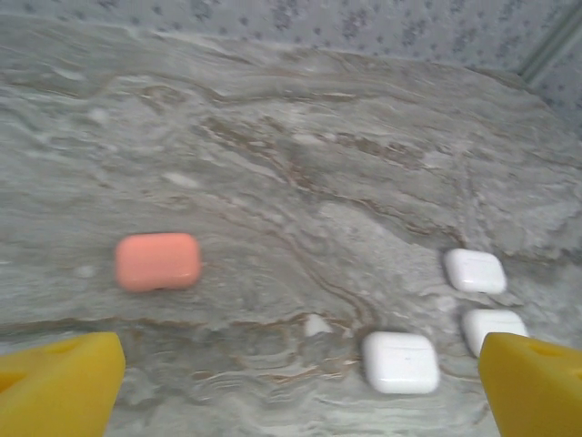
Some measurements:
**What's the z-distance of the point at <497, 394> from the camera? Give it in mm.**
I'd say 85 mm.

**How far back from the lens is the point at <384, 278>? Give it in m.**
I'd say 0.332 m.

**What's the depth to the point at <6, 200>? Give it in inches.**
It's 10.9 in away.

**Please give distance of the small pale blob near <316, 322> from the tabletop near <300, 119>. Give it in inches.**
~9.9 in

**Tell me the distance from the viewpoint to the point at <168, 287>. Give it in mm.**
262 mm or so.

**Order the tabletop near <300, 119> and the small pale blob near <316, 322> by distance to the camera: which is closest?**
The small pale blob, by the look of it.

